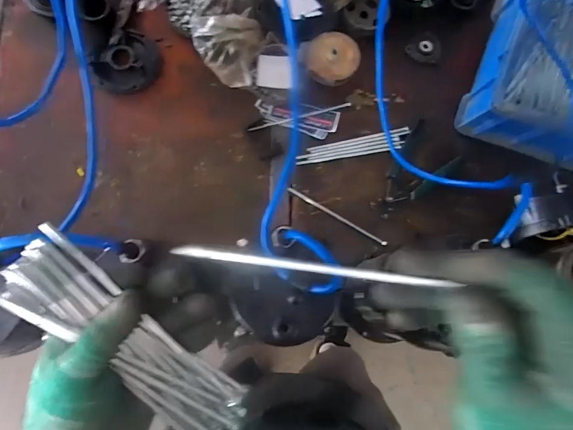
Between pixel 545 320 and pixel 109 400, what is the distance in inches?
10.42

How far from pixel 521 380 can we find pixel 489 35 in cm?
68.9

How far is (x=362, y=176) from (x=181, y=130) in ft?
1.07

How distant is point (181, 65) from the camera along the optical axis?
2.114ft

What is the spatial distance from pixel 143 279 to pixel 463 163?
2.013 ft

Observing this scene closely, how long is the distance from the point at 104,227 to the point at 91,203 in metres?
0.04

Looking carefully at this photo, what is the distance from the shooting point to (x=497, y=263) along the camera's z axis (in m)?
0.16

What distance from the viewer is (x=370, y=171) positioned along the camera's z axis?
2.042 feet

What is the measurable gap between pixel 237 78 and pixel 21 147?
382 mm

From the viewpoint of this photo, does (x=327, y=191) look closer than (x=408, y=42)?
Yes

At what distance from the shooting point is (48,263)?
0.24 m

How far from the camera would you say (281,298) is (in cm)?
34.5

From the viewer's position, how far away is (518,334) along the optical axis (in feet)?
0.54

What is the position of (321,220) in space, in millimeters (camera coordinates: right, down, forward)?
(61, 10, 621)

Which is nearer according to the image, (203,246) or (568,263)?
(568,263)

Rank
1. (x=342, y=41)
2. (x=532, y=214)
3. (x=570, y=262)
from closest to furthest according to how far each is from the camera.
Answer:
(x=570, y=262), (x=532, y=214), (x=342, y=41)

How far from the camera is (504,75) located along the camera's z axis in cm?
53.2

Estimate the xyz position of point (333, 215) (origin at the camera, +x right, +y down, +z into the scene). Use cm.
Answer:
(8.2, 0.1, 62.1)

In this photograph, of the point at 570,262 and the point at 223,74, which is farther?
the point at 223,74

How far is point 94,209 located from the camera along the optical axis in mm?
585

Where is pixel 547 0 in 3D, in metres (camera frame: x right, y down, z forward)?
(0.445, -0.366, 0.612)

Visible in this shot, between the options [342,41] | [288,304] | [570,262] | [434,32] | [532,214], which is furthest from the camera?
[434,32]

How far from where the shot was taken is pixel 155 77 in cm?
63.7
